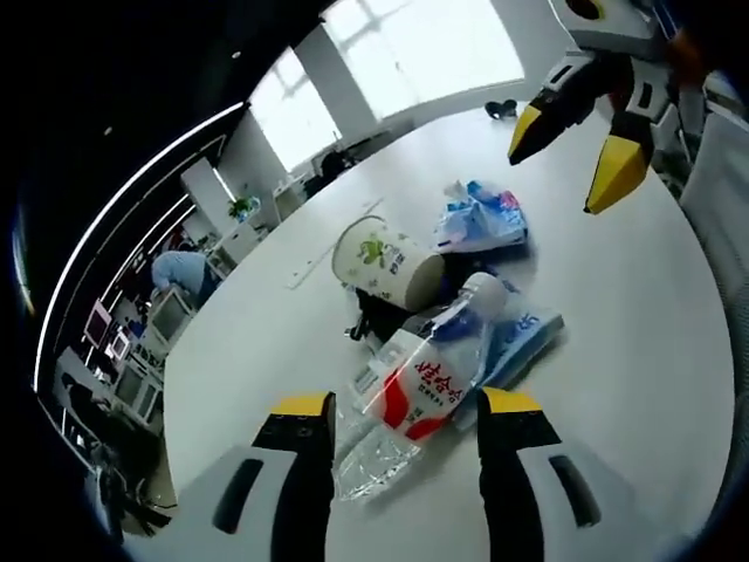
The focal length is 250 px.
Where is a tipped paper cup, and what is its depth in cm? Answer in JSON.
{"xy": [385, 260], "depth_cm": 19.2}
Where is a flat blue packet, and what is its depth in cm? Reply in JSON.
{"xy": [523, 340], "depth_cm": 14.7}
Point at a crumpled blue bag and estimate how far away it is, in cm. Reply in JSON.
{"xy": [480, 219], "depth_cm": 21.5}
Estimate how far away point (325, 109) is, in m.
2.533
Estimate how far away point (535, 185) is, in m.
0.314
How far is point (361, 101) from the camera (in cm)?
226.3
